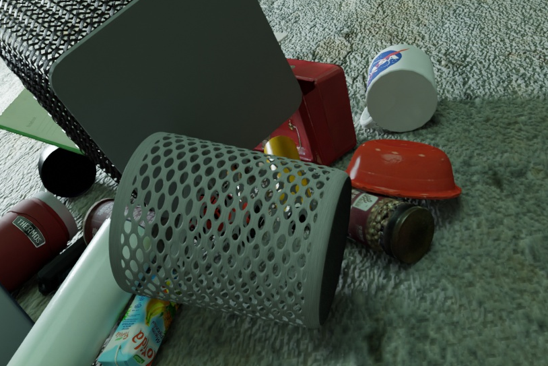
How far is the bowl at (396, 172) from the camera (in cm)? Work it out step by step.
Opposite edges: (346, 170), (456, 184)
True size ≈ 12.0 cm
Size in the image = sqrt((456 - 346)^2 + (184 - 170)^2) = 111 px
Focal length ≈ 620 px
Distance from the camera = focal length * true size / size in the image = 620 * 12.0 / 111 = 67.0 cm
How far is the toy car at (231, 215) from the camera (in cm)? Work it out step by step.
Opposite edges: (188, 223), (258, 223)
True size ≈ 8.3 cm
Size in the image = 258 - 188 = 70 px
Distance from the camera = focal length * true size / size in the image = 620 * 8.3 / 70 = 73.5 cm
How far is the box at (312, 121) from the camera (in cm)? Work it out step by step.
Opposite edges: (313, 61), (313, 162)
True size ≈ 13.8 cm
Size in the image = 162 - 61 = 101 px
Distance from the camera = focal length * true size / size in the image = 620 * 13.8 / 101 = 84.7 cm
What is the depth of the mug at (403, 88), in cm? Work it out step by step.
Opposite edges: (398, 44), (398, 132)
True size ≈ 12.1 cm
Size in the image = 132 - 44 = 88 px
Distance from the camera = focal length * true size / size in the image = 620 * 12.1 / 88 = 85.2 cm
